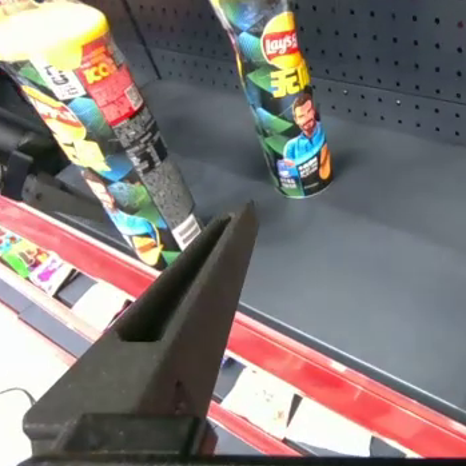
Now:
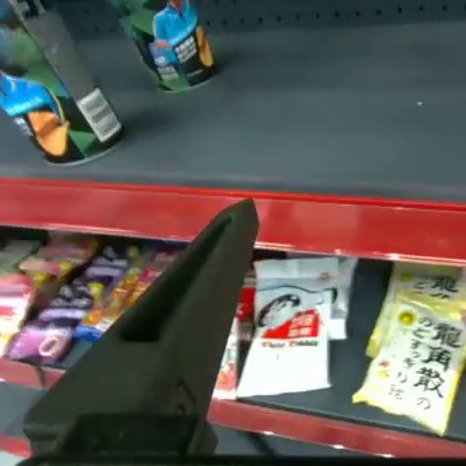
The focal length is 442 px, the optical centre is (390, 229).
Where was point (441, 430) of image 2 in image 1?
out of view
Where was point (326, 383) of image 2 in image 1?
[364, 452]
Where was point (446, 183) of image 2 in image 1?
out of view
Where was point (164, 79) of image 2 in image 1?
[284, 186]
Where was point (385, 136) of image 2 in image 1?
out of view
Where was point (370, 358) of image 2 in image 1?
hidden
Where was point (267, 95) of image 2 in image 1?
[372, 232]
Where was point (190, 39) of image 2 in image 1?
[313, 159]
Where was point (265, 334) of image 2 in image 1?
hidden
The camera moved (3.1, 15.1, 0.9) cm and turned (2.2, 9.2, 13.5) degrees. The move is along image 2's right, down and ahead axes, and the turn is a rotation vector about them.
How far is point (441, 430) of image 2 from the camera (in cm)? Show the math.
Match in image 1: out of view, so can't triangulate
Depth by eye ~ 56.4 cm
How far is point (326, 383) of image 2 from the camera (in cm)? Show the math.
Match in image 1: (364, 452)
Lens distortion: small
With the camera's turn undone = (364, 452) rotated by (-2.2, -9.2, -13.5) degrees = (348, 485)
Disparity in y = 485 - 383 = 102 px
Pixels from centre = 485 - 229 = 256 px
Depth = (focal length * move down - pixels from centre * move ahead) / disparity = (442 * 15.1 - 256 * 0.9) / 102 = (6674.2 - 230.4) / 102 = 6443.8 / 102 = 63.2 cm
